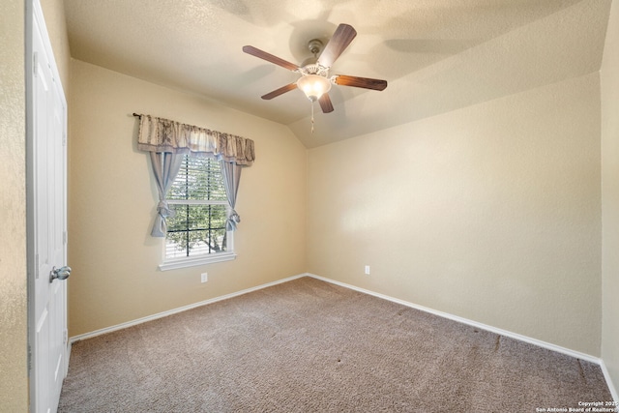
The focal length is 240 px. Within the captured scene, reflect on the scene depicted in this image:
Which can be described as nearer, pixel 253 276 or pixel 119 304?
pixel 119 304

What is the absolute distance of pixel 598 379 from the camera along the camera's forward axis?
71.7 inches

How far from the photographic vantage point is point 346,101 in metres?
3.22

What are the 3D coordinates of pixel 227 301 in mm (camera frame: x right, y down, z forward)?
(-1100, 1276, 3277)

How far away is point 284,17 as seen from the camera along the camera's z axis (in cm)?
184

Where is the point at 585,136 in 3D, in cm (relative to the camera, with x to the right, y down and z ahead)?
(235, -59, 207)

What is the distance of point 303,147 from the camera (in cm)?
441

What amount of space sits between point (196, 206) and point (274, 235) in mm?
1287

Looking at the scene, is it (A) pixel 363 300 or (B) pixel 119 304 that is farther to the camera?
(A) pixel 363 300

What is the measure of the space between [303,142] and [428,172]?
2.19m

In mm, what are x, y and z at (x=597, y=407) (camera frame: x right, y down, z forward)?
(1882, 1316, 1592)

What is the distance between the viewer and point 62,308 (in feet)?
5.68

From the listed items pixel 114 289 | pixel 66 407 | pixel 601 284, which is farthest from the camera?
pixel 114 289

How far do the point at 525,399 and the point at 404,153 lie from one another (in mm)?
2552

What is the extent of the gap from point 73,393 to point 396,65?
374 centimetres

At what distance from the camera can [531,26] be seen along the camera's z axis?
6.15 feet

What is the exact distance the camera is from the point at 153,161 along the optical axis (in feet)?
8.82

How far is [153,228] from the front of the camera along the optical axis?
2.74 metres

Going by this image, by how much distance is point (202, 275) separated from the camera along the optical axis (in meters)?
3.16

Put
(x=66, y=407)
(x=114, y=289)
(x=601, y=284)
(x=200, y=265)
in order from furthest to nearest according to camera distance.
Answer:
(x=200, y=265)
(x=114, y=289)
(x=601, y=284)
(x=66, y=407)

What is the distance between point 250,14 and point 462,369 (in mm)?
3207

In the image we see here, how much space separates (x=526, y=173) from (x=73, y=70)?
445 cm
